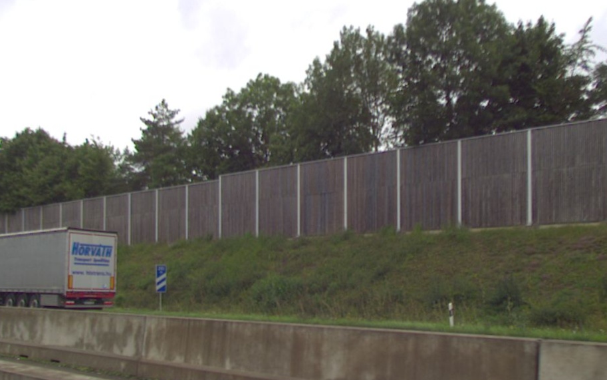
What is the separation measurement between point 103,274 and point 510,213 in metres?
20.6

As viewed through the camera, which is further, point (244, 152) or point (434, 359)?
point (244, 152)

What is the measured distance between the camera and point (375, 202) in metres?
40.6

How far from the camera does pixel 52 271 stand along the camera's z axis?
98.5 ft

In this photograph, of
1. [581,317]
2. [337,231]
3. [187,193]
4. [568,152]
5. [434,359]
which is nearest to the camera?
[434,359]

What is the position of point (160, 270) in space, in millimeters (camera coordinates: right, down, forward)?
(-10051, 5499, 46300)

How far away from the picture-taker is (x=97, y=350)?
34.0ft

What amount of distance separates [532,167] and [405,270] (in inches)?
325

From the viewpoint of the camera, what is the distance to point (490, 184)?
35780mm

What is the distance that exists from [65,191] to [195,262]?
2648 centimetres

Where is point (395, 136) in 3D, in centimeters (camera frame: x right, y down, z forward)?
(567, -319, 4161)

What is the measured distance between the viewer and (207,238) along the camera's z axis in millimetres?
50708

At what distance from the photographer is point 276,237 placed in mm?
43928

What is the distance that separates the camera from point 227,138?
5435 centimetres

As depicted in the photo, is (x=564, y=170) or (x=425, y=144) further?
(x=425, y=144)

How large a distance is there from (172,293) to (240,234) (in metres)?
8.43

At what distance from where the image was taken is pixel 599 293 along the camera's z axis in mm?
25451

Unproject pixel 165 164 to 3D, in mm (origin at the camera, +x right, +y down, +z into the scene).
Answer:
(-11658, -2099, 56645)

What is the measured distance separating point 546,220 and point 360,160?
12439 millimetres

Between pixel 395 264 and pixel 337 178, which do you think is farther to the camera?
pixel 337 178

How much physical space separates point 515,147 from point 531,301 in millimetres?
10538

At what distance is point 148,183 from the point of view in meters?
63.9

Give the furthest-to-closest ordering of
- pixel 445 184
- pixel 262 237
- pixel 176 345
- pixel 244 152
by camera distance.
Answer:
pixel 244 152
pixel 262 237
pixel 445 184
pixel 176 345
